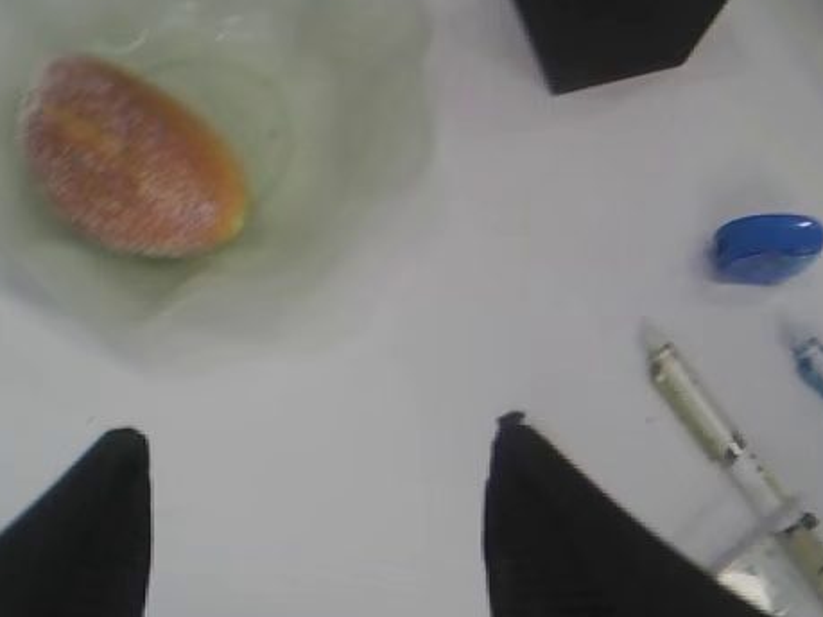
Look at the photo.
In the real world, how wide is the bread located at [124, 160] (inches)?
2.6 inches.

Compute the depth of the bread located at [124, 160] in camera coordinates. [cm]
35.2 centimetres.

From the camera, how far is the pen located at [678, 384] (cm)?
36.6 centimetres.

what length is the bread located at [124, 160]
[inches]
4.2 inches.

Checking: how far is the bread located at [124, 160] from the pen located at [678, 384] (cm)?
24.4 centimetres.

